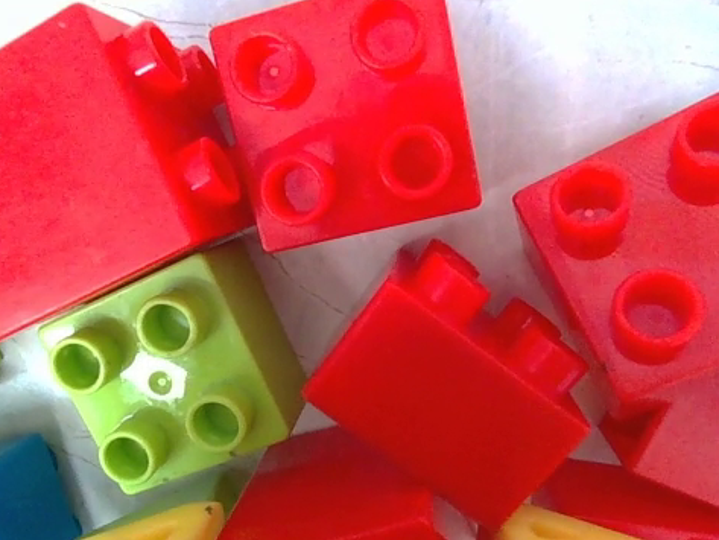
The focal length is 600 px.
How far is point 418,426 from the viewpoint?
0.076 metres

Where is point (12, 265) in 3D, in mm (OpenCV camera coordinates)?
(-46, -1, 77)

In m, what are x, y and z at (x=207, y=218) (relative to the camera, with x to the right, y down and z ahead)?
(-0.020, -0.007, 0.078)

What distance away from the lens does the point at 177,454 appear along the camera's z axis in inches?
3.65

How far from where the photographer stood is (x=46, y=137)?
0.243 feet

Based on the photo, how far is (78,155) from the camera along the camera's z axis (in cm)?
7.4

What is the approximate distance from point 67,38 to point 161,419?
0.180 ft

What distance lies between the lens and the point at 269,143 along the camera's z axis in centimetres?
8.2

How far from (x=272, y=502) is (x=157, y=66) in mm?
61

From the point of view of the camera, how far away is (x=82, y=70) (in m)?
0.072

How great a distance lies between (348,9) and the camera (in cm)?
7.8

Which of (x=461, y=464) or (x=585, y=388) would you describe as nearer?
(x=461, y=464)

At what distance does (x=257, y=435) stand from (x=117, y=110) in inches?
1.98

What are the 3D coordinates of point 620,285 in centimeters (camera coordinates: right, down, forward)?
(3.3, 0.2, 7.6)

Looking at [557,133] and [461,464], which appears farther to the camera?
[557,133]

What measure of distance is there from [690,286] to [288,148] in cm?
5.4

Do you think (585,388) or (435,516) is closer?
(435,516)

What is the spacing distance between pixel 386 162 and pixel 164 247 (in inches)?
1.20

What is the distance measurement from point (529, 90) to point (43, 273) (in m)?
0.077

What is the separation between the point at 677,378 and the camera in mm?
76

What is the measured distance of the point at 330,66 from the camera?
0.080 metres
